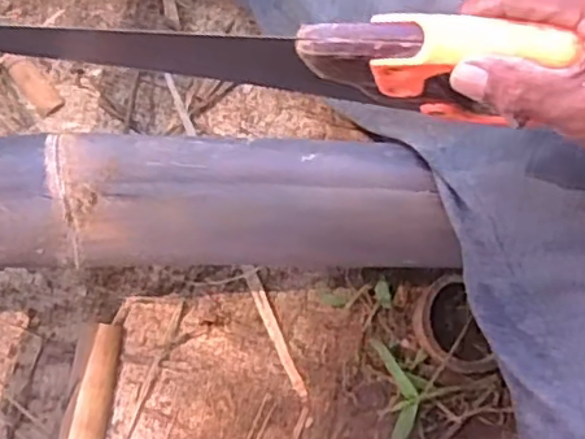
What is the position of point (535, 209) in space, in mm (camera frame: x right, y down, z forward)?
(154, -7, 469)

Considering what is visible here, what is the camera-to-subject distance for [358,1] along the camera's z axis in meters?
0.58

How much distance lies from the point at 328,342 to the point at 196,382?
11.7cm

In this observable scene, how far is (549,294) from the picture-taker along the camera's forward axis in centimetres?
45.8

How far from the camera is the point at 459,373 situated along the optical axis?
0.62 metres

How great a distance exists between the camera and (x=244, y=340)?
643 millimetres

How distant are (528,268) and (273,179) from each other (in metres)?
0.18

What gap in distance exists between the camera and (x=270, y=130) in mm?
693

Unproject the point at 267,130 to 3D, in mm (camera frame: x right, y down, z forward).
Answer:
(-24, -85, 693)

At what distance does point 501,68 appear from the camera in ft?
1.13

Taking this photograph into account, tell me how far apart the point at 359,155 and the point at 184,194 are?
0.14 metres

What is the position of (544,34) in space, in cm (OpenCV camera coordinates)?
(12.2, -9.0, 35.2)

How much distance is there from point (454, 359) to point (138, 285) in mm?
276

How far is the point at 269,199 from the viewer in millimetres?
534

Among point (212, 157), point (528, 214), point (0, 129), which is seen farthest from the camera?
point (0, 129)

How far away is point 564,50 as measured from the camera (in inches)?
13.77

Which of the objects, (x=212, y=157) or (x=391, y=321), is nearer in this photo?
(x=212, y=157)

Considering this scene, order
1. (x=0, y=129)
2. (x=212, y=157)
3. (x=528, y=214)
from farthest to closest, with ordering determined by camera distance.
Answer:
1. (x=0, y=129)
2. (x=212, y=157)
3. (x=528, y=214)

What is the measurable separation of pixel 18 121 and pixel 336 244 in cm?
34.7

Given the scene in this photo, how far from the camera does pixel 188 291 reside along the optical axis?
2.129 feet

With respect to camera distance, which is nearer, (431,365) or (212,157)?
(212,157)

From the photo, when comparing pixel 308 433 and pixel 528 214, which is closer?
pixel 528 214

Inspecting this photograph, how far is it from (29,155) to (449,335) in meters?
0.36
